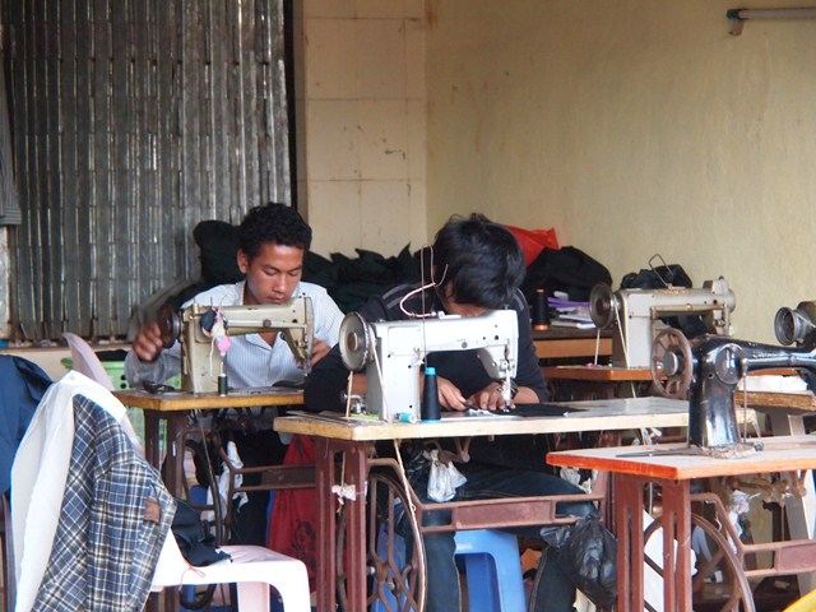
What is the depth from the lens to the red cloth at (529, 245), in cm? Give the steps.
Edges: (506, 225), (528, 265)
True size across the view ≈ 19.8 cm
Size in pixels = √((528 - 506)² + (265 - 225)²) = 46 px
Focal length ≈ 2400 px
Depth = focal length · true size / size in pixels = 2400 · 19.8 / 46 = 1033.0 cm
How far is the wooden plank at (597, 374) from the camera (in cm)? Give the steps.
Edges: (543, 371), (652, 376)
True size across the view ≈ 37.9 cm
Size in pixels = √((652 - 543)² + (376 - 371)²) = 109 px
Depth = focal length · true size / size in pixels = 2400 · 37.9 / 109 = 834.5 cm
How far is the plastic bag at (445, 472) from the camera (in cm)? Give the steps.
Edges: (439, 449), (439, 502)
True size across the view ≈ 13.8 cm
Size in pixels = 502 - 449 = 53 px
Depth = focal length · true size / size in pixels = 2400 · 13.8 / 53 = 624.9 cm
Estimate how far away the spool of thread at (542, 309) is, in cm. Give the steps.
Edges: (538, 288), (542, 330)
True size across the view ≈ 16.8 cm
Size in pixels = √((542 - 538)² + (330 - 288)²) = 42 px
Depth = focal length · true size / size in pixels = 2400 · 16.8 / 42 = 960.0 cm
